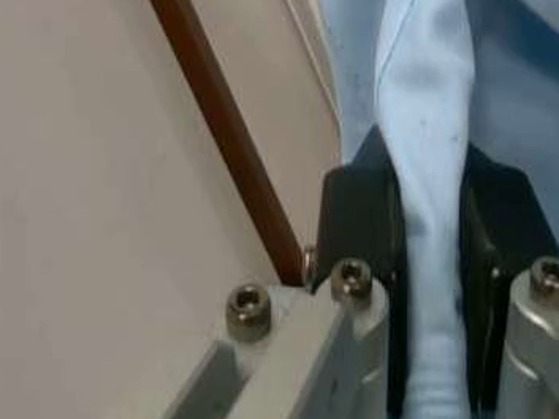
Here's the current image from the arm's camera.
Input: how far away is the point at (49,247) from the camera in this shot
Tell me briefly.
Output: In this image, the depth of the point at (49,247) is roughly 60.7 cm.
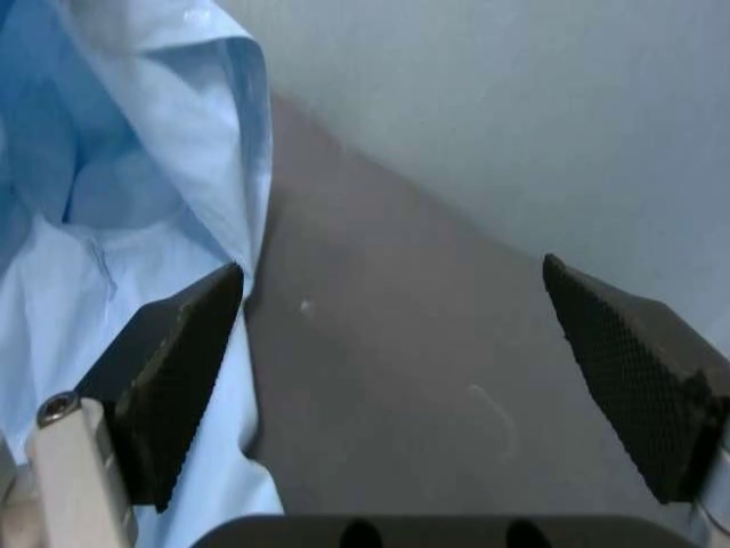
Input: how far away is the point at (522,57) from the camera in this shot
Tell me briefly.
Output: In this image, the depth of the point at (522,57) is roughly 40.2 cm.
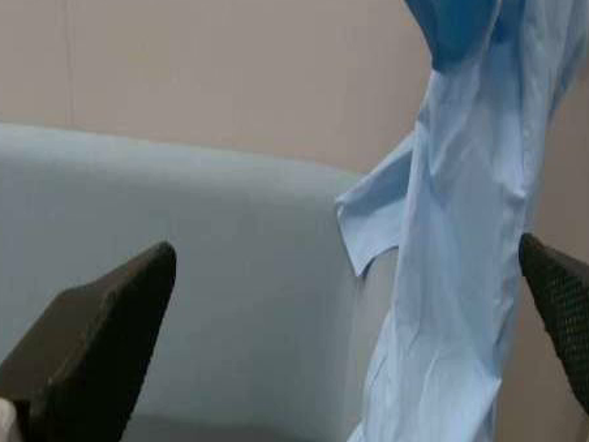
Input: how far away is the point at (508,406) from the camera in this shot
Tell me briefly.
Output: In this image, the depth of the point at (508,406) is roughly 83.0 cm.
